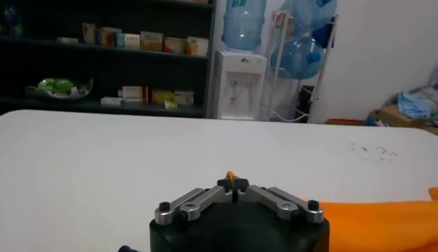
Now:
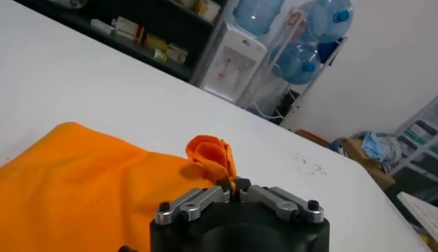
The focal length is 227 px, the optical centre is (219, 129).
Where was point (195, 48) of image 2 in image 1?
[198, 85]
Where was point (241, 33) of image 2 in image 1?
[237, 54]
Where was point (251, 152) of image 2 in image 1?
[311, 162]
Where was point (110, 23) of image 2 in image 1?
[117, 95]
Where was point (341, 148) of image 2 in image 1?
[379, 121]
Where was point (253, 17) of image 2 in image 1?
[242, 35]
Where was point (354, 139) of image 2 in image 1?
[387, 106]
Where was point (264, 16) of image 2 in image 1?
[252, 30]
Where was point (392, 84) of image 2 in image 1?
[402, 38]
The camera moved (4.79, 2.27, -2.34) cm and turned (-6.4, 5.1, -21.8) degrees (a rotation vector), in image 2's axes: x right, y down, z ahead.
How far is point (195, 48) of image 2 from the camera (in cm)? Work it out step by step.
Match in image 1: (198, 85)
Lens distortion: small
Corrected for the turn = (198, 85) rotated by (6.4, -5.1, 21.8) degrees = (200, 49)
Disparity in x = 200 - 195 = 5 px, too small to triangulate
Estimated depth ≈ 173.8 cm
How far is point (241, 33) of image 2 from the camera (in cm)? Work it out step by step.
Match in image 1: (237, 54)
Lens distortion: small
Corrected for the turn = (237, 54) rotated by (6.4, -5.1, 21.8) degrees = (250, 35)
Disparity in x = 250 - 241 = 9 px, too small to triangulate
Estimated depth ≈ 139.4 cm
